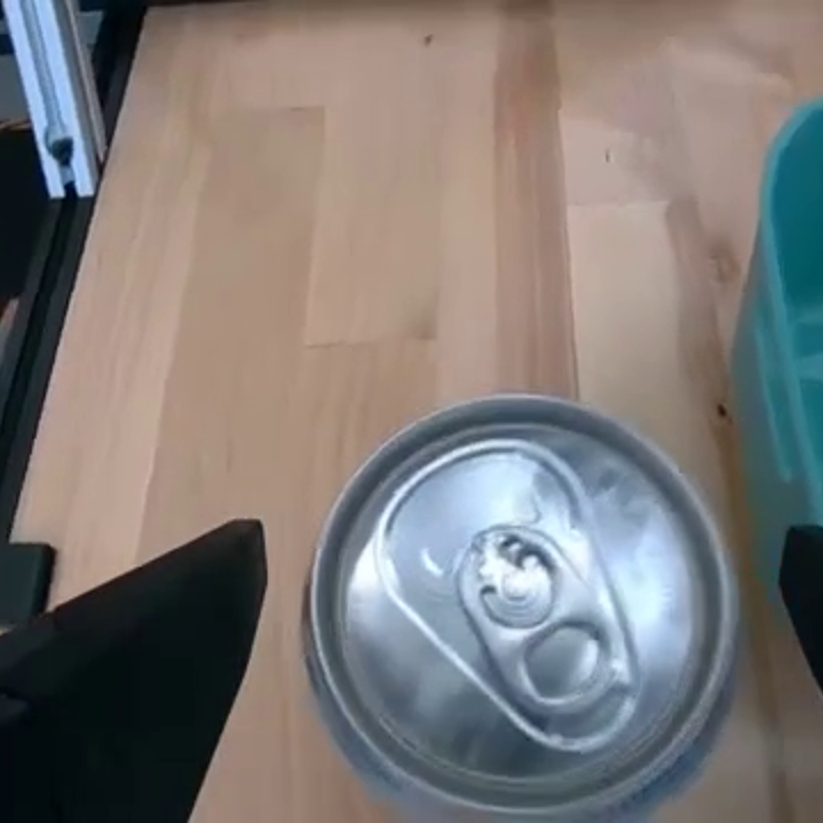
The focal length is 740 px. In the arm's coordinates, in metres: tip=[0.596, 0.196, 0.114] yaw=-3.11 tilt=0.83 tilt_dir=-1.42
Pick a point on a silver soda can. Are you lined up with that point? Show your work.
Silver soda can: at (522, 625)
Going straight down, the gripper lands at: (526, 542)
Gap right in the picture ≈ 0.000 m
Gap up in the picture ≈ -0.014 m
Picture right, in the arm's axes = (cos(yaw), sin(yaw)) = (cos(-3.11), sin(-3.11)) = (-1.000, -0.032)
Picture up, in the arm's axes = (-sin(yaw), cos(yaw)) = (0.032, -1.000)
Move = gap right × picture right + gap up × picture up = 0.000 × (-1.000, -0.032) + (-0.014) × (0.032, -1.000) = (0.000, 0.014) m
New position = tip + move = (0.596, 0.196) + (0.000, 0.014) = (0.596, 0.210) m
Length of the move = √(0.000² + 0.014²) = 0.014 m
Lined up (within 0.02 m)? 0.014 < 0.02, so yes
